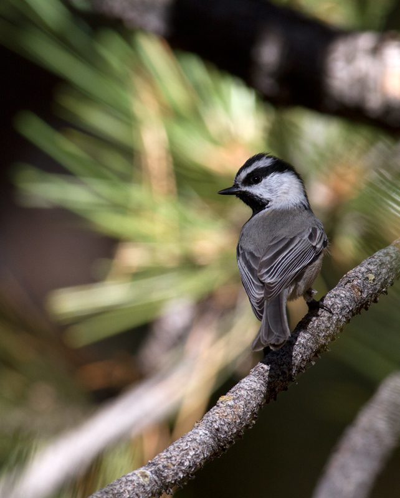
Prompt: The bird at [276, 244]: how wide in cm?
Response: I'd put it at 5 cm.

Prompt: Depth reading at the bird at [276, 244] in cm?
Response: It's roughly 43 cm from the lens.

